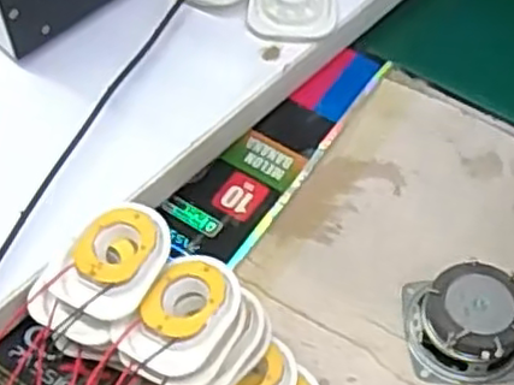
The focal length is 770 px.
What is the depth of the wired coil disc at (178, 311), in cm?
34.0
